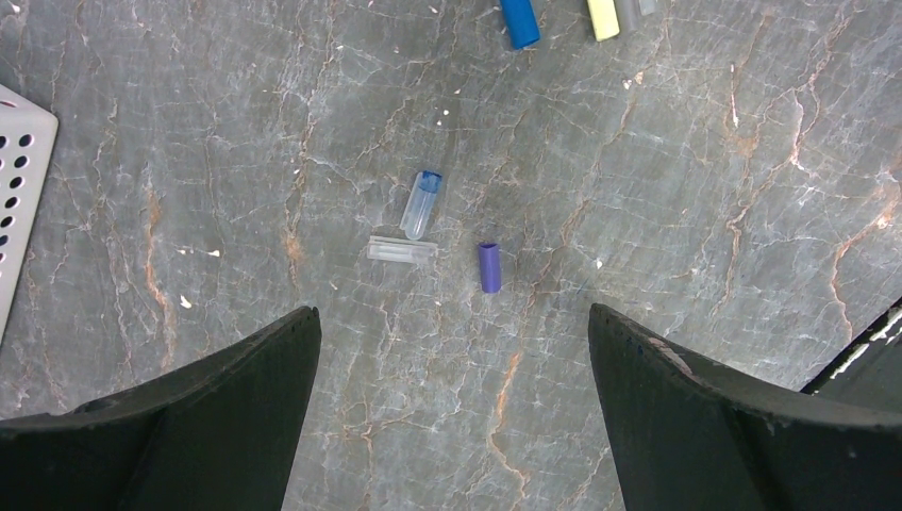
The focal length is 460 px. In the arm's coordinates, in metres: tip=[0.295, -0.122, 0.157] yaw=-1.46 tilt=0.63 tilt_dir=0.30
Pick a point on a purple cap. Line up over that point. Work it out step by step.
Purple cap: at (489, 258)
Spot straight below the gripper: (486, 226)
Offset right in the image ≈ 0.003 m
Offset up in the image ≈ -0.018 m
Image right, in the arm's axes = (cos(yaw), sin(yaw)) = (cos(-1.46), sin(-1.46)) = (0.111, -0.994)
Image up, in the arm's axes = (-sin(yaw), cos(yaw)) = (0.994, 0.111)
Move = offset right * image right + offset up * image up = 0.003 * (0.111, -0.994) + (-0.018) * (0.994, 0.111) = (-0.018, -0.005) m
New position = tip + move = (0.295, -0.122) + (-0.018, -0.005) = (0.277, -0.127) m
Distance to move = sqrt((-0.018)^2 + (-0.005)^2) = 0.019 m
Lined up before moving (within 0.02 m)? 0.019 < 0.02, so yes
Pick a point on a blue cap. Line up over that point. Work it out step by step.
Blue cap: at (521, 37)
Spot straight below the gripper: (486, 226)
Offset right in the image ≈ 0.020 m
Offset up in the image ≈ 0.105 m
Image right, in the arm's axes = (cos(yaw), sin(yaw)) = (cos(-1.46), sin(-1.46)) = (0.111, -0.994)
Image up, in the arm's axes = (-sin(yaw), cos(yaw)) = (0.994, 0.111)
Move = offset right * image right + offset up * image up = 0.020 * (0.111, -0.994) + 0.105 * (0.994, 0.111) = (0.107, -0.008) m
New position = tip + move = (0.295, -0.122) + (0.107, -0.008) = (0.402, -0.130) m
Distance to move = sqrt(0.107^2 + (-0.008)^2) = 0.107 m
Lined up before moving (within 0.02 m)? 0.107 >= 0.02, so no
